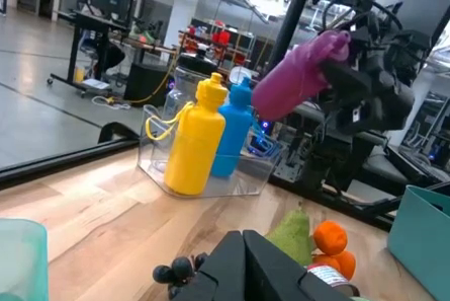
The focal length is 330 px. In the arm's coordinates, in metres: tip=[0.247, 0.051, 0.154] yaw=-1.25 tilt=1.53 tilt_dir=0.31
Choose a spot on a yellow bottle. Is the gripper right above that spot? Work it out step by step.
Yellow bottle: at (202, 123)
Where the gripper would land: below the image
Offset right in the image ≈ -0.016 m
Offset up in the image ≈ 0.383 m
Image right, in the arm's axes = (cos(yaw), sin(yaw)) = (cos(-1.25), sin(-1.25)) = (0.315, -0.949)
Image up, in the arm's axes = (-sin(yaw), cos(yaw)) = (0.949, 0.315)
Move = offset right × image right + offset up × image up = -0.016 × (0.315, -0.949) + 0.383 × (0.949, 0.315) = (0.358, 0.136) m
Goal = tip + move = (0.247, 0.051) + (0.358, 0.136) = (0.605, 0.187) m
Length of the move = √(0.358² + 0.136²) = 0.383 m
Lined up (within 0.02 m)? 0.383 ≥ 0.02, so no
